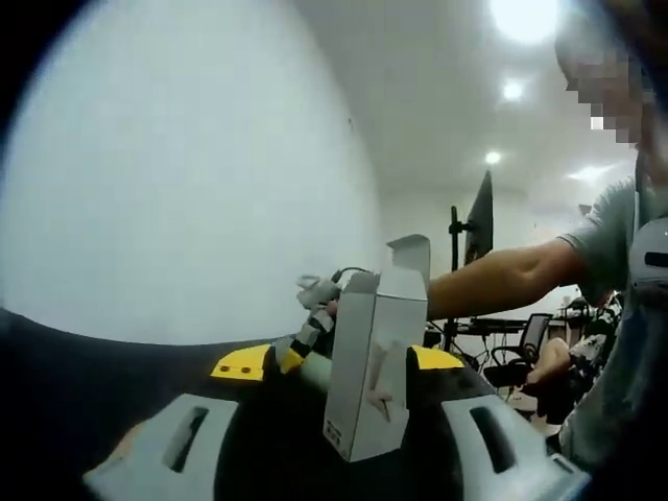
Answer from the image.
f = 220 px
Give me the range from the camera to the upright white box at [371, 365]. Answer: 18.2 cm.
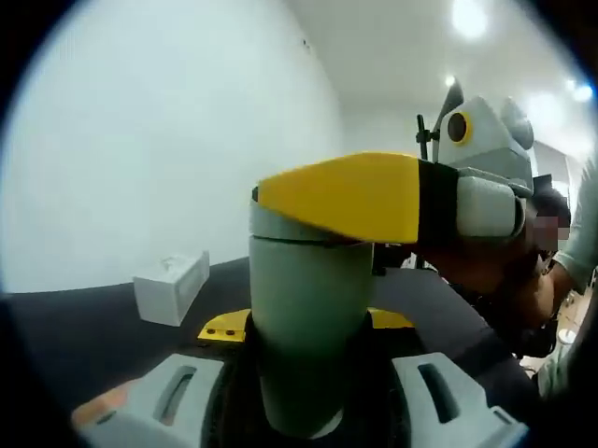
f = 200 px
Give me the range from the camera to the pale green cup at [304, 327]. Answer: 7.3 cm.
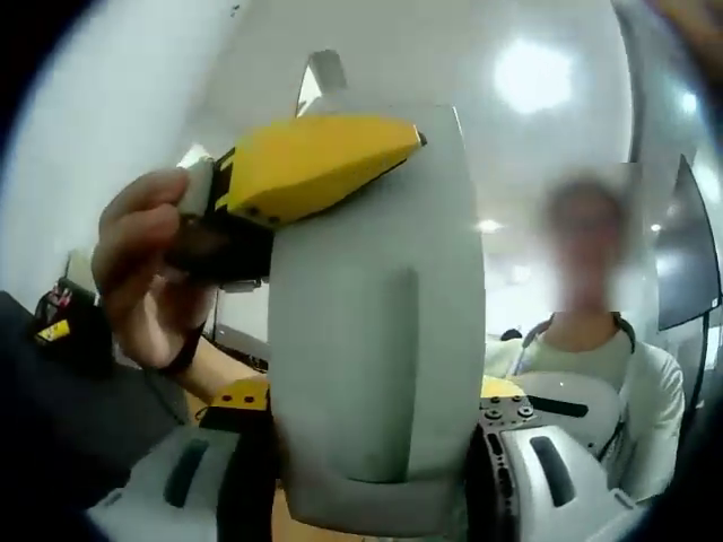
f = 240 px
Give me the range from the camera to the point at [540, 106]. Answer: 90.2 cm.
